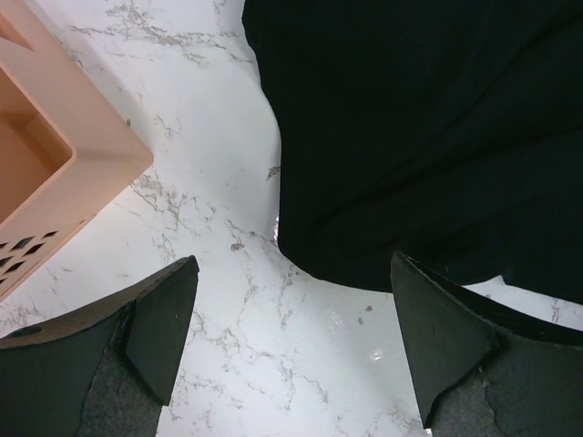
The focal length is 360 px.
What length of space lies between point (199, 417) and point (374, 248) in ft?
0.662

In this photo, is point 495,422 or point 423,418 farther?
point 423,418

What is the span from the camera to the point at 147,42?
0.826 ft

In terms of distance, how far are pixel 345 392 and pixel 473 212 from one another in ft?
0.553

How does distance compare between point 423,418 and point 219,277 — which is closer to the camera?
point 423,418

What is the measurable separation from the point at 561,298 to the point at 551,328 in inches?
8.95

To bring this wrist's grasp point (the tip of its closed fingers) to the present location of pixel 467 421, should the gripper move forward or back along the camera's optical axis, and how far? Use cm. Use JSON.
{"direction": "back", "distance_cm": 6.6}

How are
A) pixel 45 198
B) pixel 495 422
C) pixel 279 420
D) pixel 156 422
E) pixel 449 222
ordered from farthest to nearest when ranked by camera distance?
pixel 279 420
pixel 449 222
pixel 45 198
pixel 156 422
pixel 495 422

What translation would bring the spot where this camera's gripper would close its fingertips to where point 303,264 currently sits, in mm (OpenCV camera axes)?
(7, 13, 105)

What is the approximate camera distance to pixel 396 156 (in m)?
0.231

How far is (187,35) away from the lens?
0.819 ft

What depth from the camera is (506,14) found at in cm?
21.5

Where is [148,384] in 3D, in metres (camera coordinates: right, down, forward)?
(-0.042, 0.047, 0.100)

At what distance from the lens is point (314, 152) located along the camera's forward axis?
0.790 ft

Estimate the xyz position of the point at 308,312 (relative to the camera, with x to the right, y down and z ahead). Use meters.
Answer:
(0.009, 0.071, 0.273)

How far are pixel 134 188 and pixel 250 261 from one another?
0.340 feet

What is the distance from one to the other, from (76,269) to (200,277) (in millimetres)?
100

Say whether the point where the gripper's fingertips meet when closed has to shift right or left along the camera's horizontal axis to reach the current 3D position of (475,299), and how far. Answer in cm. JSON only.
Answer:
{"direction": "right", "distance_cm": 5.0}

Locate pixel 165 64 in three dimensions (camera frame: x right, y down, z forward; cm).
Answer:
(-9.4, -11.1, 25.3)

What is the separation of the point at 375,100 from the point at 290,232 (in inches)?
4.17

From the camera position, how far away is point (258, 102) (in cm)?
25.3

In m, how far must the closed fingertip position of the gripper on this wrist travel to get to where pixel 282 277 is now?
0.124

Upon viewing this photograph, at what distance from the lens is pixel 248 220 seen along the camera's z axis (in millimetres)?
266

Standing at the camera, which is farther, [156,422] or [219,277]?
[219,277]

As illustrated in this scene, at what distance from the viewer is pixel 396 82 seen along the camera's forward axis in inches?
8.94

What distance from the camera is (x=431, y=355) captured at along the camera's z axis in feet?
0.345

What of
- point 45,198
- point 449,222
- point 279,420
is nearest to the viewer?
point 45,198
